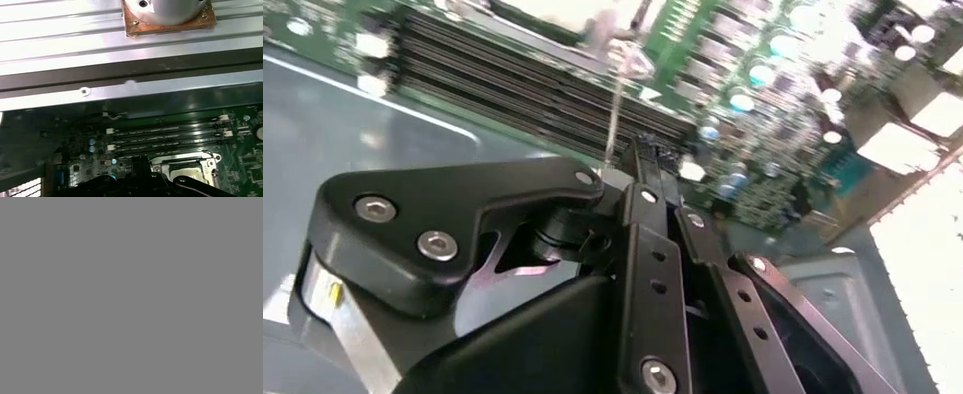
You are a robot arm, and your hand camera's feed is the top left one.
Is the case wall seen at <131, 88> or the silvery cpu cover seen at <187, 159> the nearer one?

The case wall

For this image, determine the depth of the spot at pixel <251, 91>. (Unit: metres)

Around 0.150 m

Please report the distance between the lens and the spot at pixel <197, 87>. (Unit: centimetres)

Around 8.0 cm

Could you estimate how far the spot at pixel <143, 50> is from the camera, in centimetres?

Around 27.4 cm

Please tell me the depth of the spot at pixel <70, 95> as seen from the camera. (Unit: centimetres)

Around 8.0 cm

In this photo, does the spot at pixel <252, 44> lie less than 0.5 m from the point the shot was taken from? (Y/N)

Y

